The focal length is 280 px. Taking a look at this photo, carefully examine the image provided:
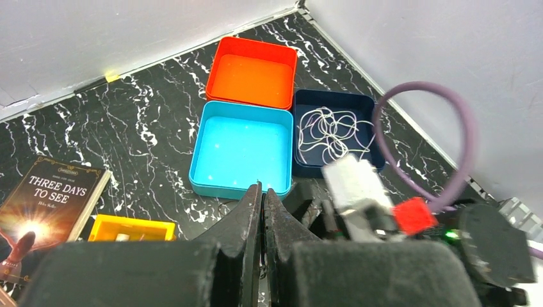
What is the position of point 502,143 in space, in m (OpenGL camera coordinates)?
(0.482, 0.026, -0.559)

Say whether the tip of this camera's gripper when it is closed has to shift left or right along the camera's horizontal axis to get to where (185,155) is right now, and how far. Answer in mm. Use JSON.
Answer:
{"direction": "left", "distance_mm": 163}

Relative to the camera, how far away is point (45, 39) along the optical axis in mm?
509

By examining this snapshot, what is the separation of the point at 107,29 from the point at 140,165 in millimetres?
289

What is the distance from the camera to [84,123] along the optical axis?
57.1 centimetres

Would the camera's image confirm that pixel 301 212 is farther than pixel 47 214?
No

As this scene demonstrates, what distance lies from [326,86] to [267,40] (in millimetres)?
204

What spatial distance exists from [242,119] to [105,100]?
30.2 cm

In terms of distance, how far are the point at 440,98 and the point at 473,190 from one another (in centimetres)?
22.0

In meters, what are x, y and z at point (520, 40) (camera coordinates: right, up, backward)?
(0.427, 0.194, -0.460)

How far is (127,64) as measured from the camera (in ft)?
2.106

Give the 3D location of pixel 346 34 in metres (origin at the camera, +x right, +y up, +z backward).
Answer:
(0.223, 0.339, -0.764)

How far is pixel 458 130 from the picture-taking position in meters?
0.624

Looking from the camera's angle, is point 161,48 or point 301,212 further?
point 161,48

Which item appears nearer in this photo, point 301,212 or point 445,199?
point 445,199

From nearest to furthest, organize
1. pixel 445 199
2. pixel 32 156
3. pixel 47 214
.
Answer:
pixel 445 199
pixel 47 214
pixel 32 156

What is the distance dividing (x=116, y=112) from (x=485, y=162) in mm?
816

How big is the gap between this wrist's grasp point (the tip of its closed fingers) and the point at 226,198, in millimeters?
398

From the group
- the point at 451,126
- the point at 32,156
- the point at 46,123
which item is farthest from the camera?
the point at 451,126

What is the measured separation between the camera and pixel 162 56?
2.198 feet

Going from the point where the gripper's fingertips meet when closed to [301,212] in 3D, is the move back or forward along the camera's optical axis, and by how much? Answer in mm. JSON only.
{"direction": "forward", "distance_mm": 95}

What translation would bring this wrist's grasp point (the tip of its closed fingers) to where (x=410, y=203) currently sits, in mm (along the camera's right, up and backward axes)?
(89, -11, -16)

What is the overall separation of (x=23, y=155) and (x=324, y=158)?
597 millimetres

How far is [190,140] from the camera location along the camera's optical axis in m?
0.582

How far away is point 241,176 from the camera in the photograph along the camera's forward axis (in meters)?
0.558

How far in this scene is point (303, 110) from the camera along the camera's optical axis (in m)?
0.643

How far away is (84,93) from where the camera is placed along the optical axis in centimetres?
60.4
